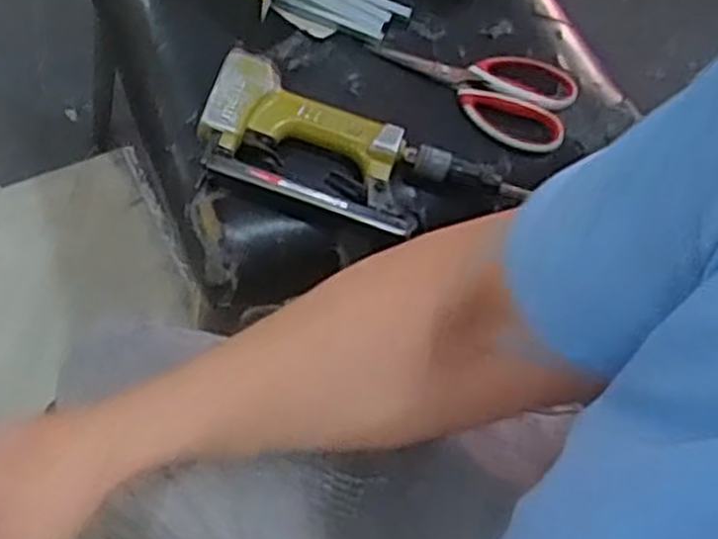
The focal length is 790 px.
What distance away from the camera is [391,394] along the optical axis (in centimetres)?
42.8

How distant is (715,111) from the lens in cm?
29.5

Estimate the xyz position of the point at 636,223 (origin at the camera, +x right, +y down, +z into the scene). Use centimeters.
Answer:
(10.1, -2.0, 33.0)

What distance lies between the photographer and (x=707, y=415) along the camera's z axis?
0.28 m

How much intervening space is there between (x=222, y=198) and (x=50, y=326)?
48.1 centimetres

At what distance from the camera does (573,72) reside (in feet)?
2.63

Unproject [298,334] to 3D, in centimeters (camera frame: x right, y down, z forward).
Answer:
(-3.4, 3.2, 42.7)

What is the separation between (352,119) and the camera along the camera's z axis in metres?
0.69

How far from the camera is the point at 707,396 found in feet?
0.93

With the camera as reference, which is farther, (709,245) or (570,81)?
(570,81)

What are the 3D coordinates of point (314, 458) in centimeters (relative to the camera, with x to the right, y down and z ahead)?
(-3.0, 10.7, 48.9)

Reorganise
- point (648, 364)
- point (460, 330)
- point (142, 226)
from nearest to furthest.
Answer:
point (648, 364), point (460, 330), point (142, 226)

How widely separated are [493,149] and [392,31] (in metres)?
0.15

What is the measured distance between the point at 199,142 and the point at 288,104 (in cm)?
8.5

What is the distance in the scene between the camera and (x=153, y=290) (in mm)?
1097

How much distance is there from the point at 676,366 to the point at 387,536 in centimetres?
23.0

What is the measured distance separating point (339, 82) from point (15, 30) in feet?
2.65

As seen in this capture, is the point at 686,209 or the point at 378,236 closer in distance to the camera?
the point at 686,209

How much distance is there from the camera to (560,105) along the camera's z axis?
0.76 m

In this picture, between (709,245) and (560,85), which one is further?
(560,85)

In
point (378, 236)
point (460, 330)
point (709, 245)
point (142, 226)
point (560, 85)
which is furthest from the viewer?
point (142, 226)

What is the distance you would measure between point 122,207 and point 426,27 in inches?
22.37

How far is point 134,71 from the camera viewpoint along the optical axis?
2.430 ft
